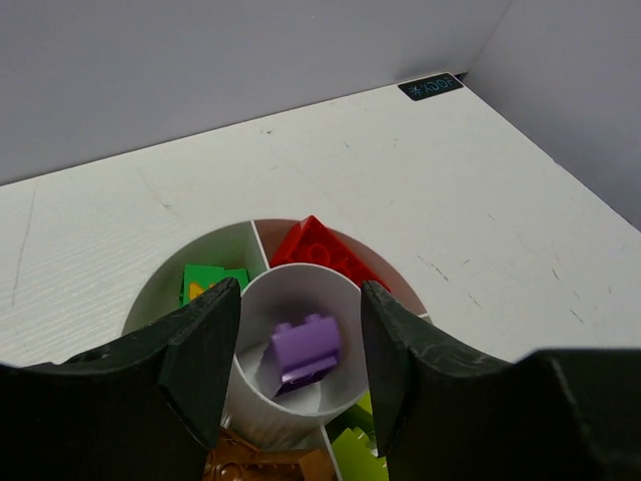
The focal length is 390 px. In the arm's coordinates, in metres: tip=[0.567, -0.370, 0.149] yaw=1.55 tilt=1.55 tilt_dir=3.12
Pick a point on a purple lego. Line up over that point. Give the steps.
Purple lego: at (301, 353)
Going straight down, the gripper lands at: (285, 320)
Error right in the picture ≈ 0.008 m
Error up in the picture ≈ -0.014 m
Picture right, in the arm's axes = (cos(yaw), sin(yaw)) = (cos(1.55), sin(1.55)) = (0.021, 1.000)
Picture up, in the arm's axes = (-sin(yaw), cos(yaw)) = (-1.000, 0.021)
Move = error right · picture right + error up · picture up = 0.008 · (0.021, 1.000) + (-0.014) · (-1.000, 0.021) = (0.014, 0.008) m
Target = tip + move = (0.567, -0.370) + (0.014, 0.008) = (0.581, -0.362) m
Length of the move = √(0.014² + 0.008²) = 0.016 m
Already lined up (within 0.02 m)? 0.016 < 0.02, so yes
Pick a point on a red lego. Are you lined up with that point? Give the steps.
Red lego: at (310, 243)
Going straight down, the gripper lands at: (285, 320)
Error right in the picture ≈ 0.012 m
Error up in the picture ≈ 0.047 m
Picture right, in the arm's axes = (cos(yaw), sin(yaw)) = (cos(1.55), sin(1.55)) = (0.021, 1.000)
Picture up, in the arm's axes = (-sin(yaw), cos(yaw)) = (-1.000, 0.021)
Move = error right · picture right + error up · picture up = 0.012 · (0.021, 1.000) + 0.047 · (-1.000, 0.021) = (-0.047, 0.013) m
Target = tip + move = (0.567, -0.370) + (-0.047, 0.013) = (0.520, -0.357) m
Length of the move = √((-0.047)² + 0.013²) = 0.049 m
Lined up (within 0.02 m)? 0.049 ≥ 0.02, so no
